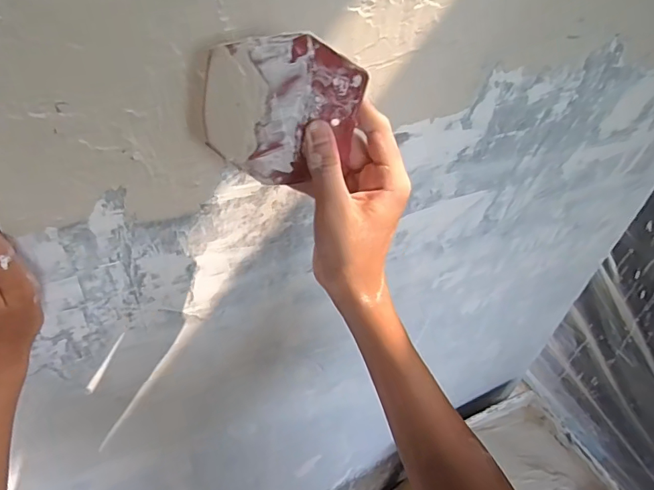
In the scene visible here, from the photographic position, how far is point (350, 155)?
32.1 centimetres

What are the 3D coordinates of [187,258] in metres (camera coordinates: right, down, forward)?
(-0.120, 0.011, 0.399)

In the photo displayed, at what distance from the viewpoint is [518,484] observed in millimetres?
940

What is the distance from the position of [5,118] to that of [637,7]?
0.55m

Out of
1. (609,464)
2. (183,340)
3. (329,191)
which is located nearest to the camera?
(329,191)

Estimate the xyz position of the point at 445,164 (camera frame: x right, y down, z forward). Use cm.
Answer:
(12.4, -8.4, 48.4)

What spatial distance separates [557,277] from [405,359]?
608mm

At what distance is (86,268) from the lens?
357 mm

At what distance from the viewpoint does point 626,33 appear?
474 mm

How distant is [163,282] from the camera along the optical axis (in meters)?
0.40

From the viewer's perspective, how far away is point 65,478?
0.52 meters

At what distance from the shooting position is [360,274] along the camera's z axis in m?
0.30

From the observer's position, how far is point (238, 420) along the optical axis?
0.63 m

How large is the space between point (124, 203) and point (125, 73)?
95 millimetres

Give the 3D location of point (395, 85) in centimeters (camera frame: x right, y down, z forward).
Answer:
(5.7, -13.2, 38.4)

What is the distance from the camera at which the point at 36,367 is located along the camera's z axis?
1.302ft

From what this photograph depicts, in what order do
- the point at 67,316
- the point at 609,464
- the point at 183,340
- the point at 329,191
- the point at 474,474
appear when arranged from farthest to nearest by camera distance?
1. the point at 609,464
2. the point at 183,340
3. the point at 67,316
4. the point at 474,474
5. the point at 329,191

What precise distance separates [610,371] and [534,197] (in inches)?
34.90

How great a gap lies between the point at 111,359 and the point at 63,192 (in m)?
0.19

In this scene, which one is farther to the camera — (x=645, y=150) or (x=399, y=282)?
(x=645, y=150)

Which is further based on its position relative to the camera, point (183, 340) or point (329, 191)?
point (183, 340)

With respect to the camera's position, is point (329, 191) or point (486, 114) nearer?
point (329, 191)

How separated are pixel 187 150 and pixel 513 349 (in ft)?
2.78
